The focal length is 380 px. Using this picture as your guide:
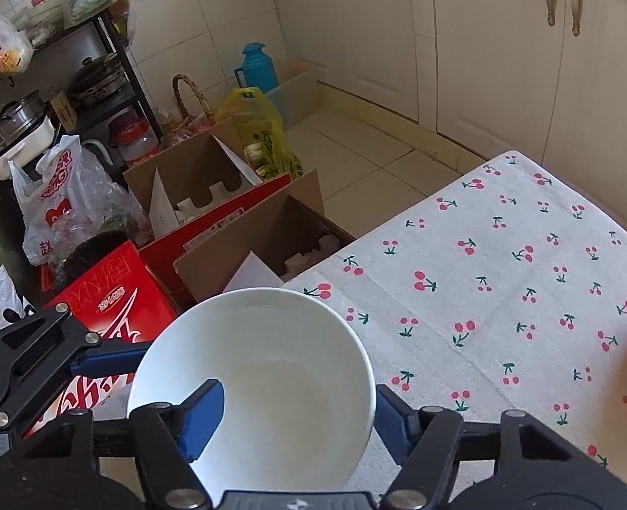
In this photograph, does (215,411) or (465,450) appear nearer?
(465,450)

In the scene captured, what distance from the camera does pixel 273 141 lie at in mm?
1074

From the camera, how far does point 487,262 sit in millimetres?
233

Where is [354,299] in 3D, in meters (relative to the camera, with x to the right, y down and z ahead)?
(0.026, 0.027, 0.232)

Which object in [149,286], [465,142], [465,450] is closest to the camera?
[465,450]

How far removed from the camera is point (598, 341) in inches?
7.18

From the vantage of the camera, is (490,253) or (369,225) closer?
(490,253)

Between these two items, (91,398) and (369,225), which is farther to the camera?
(369,225)

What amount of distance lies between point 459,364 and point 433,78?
1058 mm

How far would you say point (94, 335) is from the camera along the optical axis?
0.535 ft

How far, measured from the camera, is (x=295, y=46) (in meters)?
1.51

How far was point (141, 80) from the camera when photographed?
50.86 inches

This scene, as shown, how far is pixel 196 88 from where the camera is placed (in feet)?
3.79

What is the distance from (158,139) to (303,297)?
48.00 inches

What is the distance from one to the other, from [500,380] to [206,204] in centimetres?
91.6

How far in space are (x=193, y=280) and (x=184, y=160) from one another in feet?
1.32

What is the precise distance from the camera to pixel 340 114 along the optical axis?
59.53 inches

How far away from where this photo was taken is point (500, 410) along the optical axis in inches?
6.73

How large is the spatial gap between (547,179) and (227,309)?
0.28 m

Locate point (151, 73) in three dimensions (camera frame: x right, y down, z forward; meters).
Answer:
(-0.637, -0.753, 1.302)

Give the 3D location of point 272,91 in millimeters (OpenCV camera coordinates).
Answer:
(-152, -641, 1371)

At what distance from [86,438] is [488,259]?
0.24m

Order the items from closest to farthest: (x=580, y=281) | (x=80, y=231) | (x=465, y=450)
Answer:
1. (x=465, y=450)
2. (x=580, y=281)
3. (x=80, y=231)
